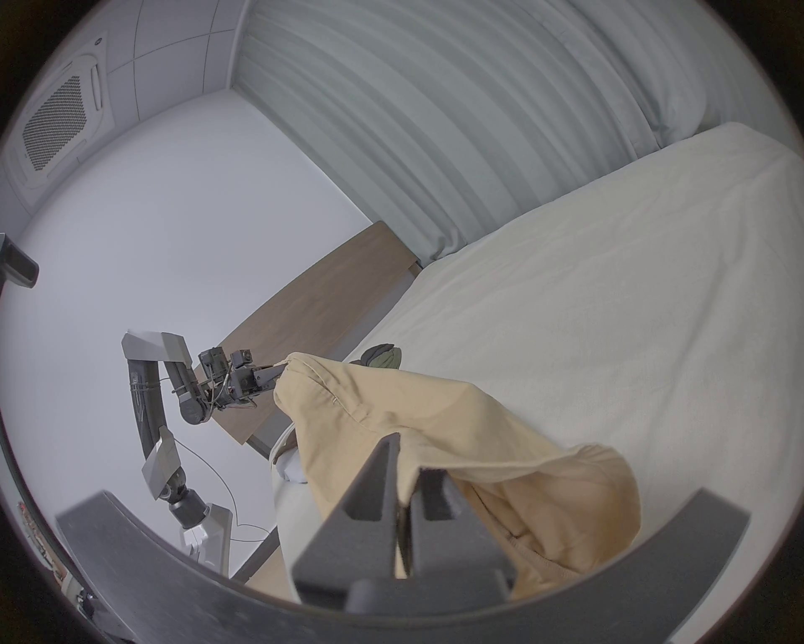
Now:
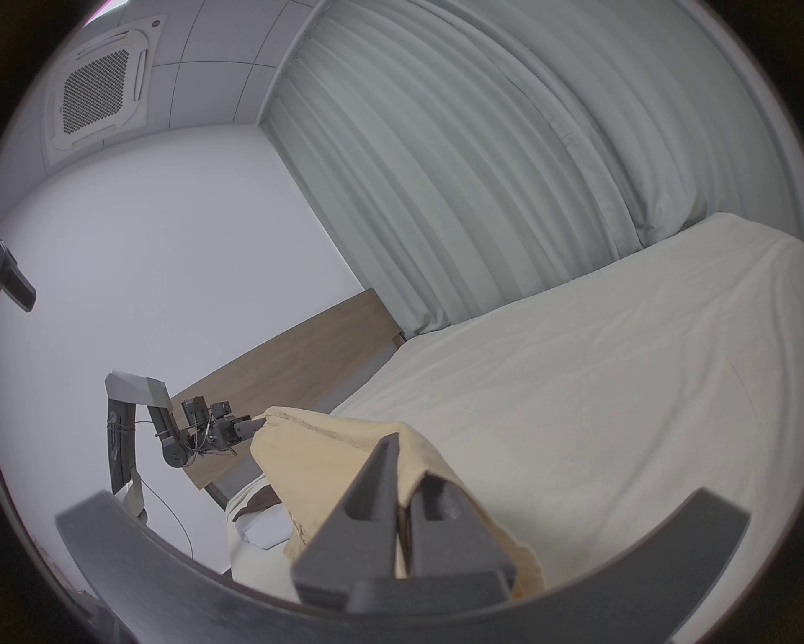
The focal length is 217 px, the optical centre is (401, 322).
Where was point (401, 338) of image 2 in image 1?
[418, 266]
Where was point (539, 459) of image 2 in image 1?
[582, 335]
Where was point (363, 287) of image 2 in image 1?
[371, 220]
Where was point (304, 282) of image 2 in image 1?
[310, 225]
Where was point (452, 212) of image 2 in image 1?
[452, 124]
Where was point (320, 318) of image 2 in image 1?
[333, 256]
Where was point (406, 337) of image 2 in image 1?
[422, 265]
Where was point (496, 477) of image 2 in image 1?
[536, 360]
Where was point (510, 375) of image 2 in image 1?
[536, 269]
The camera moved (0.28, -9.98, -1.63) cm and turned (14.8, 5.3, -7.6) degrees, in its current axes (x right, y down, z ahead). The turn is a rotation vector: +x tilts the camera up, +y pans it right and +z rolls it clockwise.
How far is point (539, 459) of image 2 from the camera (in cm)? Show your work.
Same point in image 1: (582, 335)
Lens distortion: too large to triangulate
Estimated depth ~ 26.8 cm
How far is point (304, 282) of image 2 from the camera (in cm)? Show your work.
Same point in image 1: (310, 225)
Lens distortion: too large to triangulate
Estimated depth ~ 134.3 cm
